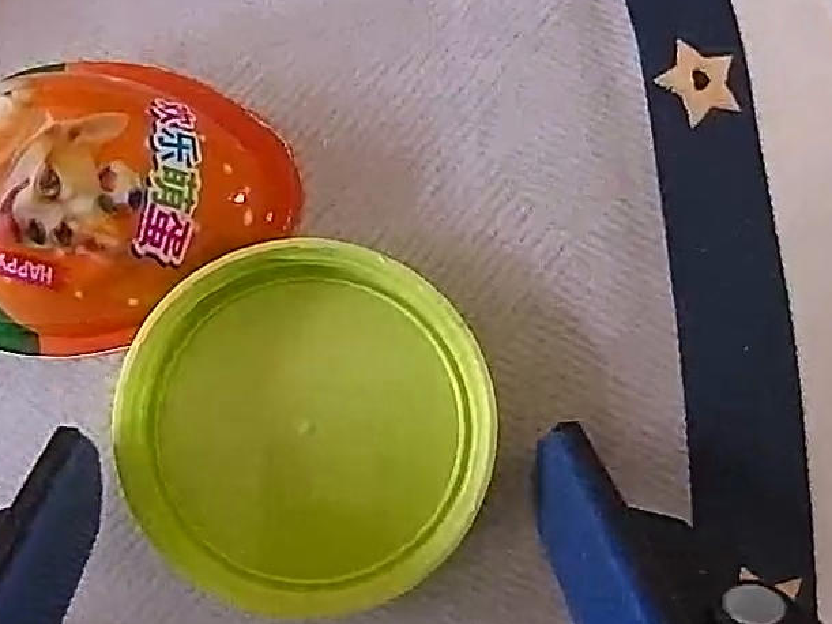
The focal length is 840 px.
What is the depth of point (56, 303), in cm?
12.2
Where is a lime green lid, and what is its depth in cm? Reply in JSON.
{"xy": [302, 425], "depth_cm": 12.4}
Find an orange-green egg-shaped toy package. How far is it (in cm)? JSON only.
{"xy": [96, 205], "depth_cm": 11.9}
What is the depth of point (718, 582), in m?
0.077
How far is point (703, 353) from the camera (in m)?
0.122
